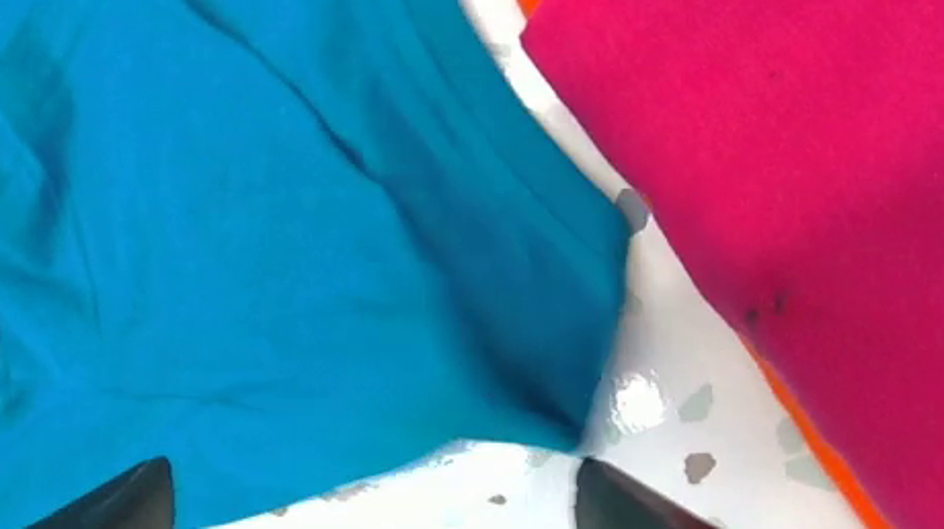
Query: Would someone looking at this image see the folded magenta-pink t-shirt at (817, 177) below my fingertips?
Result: No.
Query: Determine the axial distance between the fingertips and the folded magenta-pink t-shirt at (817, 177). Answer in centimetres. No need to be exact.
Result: 6 centimetres.
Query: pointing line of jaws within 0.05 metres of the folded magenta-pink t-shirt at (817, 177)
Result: No.
